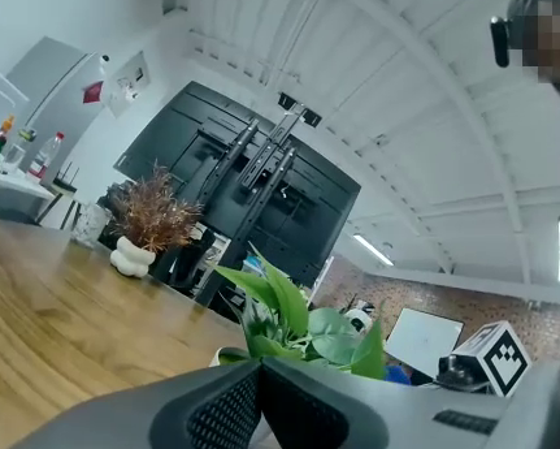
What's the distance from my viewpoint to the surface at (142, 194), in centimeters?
The surface at (142, 194) sits about 44.0 cm away.
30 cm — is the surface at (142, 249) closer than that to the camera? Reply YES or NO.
NO
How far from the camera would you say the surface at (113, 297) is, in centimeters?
Approximately 27.4 cm.
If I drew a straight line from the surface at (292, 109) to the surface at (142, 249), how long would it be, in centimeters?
roughly 101.0 cm
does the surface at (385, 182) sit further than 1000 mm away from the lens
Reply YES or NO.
YES
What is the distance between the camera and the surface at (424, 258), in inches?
About 145.5 in.
